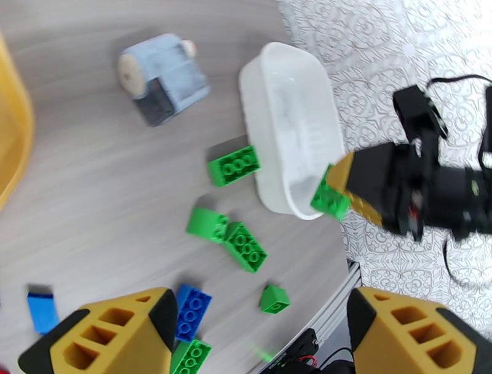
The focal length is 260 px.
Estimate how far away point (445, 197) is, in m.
0.152
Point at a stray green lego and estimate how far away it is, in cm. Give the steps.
Pixel: (227, 169)
Edges: (229, 153), (239, 178)
Apparent size = √((239 - 229)² + (178 - 153)²) = 27 px
Real size ≈ 3.2 cm
Distance = focal length · real size / apparent size = 260 · 3.2 / 27 = 30.8 cm
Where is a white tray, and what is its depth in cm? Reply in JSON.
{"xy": [291, 115], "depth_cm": 43.0}
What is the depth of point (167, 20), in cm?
27.5
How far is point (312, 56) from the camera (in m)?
0.371
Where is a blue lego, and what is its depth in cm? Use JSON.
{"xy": [194, 301], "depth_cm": 25.7}
